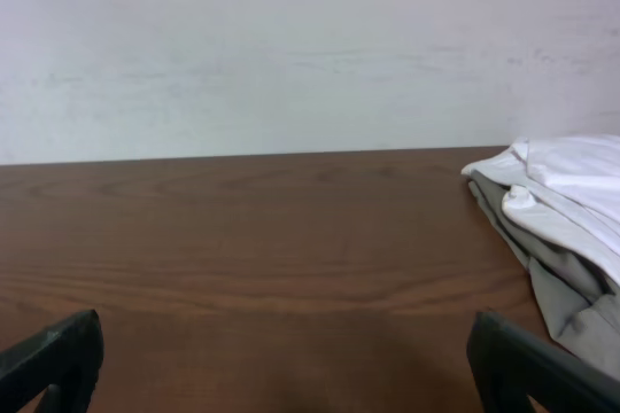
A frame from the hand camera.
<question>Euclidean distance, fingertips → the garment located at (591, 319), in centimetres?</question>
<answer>27.4cm</answer>
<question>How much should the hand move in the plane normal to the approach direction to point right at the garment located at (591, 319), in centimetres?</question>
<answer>21.5cm right and 10.9cm down</answer>
